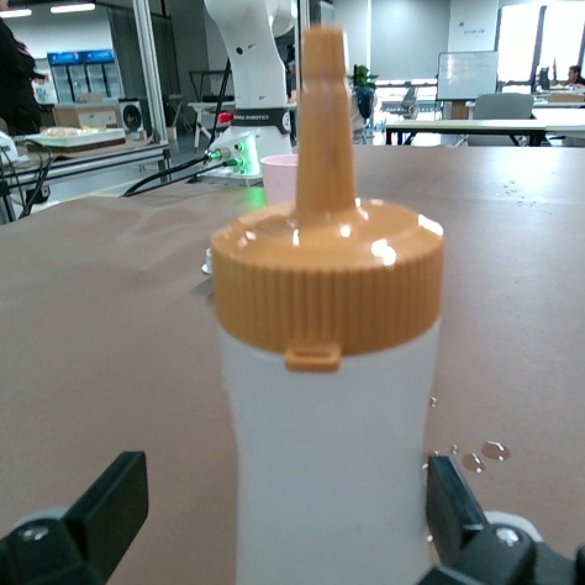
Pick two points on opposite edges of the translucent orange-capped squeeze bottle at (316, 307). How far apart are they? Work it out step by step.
Physical size ≈ 4.8 cm
Edges: (216, 307), (438, 307)
Size in pixels = 438 - 216 = 222 px
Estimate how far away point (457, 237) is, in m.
0.633
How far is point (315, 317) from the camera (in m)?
0.090
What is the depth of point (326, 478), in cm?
10.8
